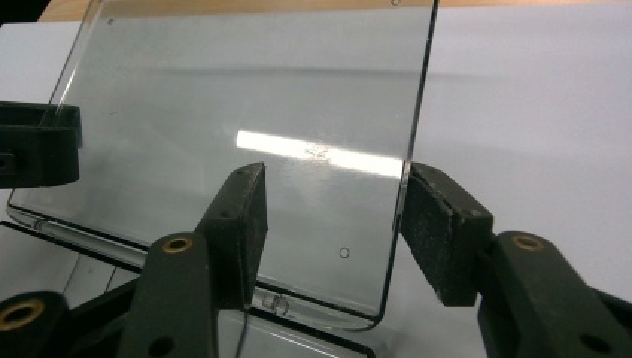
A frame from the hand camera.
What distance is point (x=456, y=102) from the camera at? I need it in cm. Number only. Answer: 15.0
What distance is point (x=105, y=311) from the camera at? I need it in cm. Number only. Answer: 6.2
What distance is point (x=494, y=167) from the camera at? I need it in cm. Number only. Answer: 13.4
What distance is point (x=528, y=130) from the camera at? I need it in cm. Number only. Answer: 13.5
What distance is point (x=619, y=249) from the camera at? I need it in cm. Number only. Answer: 11.1
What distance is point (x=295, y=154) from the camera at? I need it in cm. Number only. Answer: 16.7
